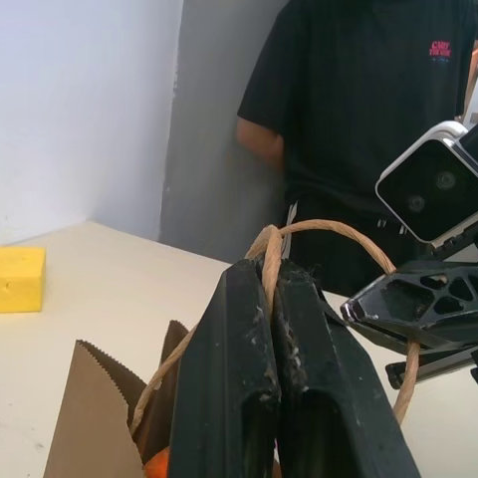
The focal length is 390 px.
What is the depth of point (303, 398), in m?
0.06
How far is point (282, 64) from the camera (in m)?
0.86
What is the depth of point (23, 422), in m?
0.32
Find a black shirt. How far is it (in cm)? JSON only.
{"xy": [354, 77], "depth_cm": 84.4}
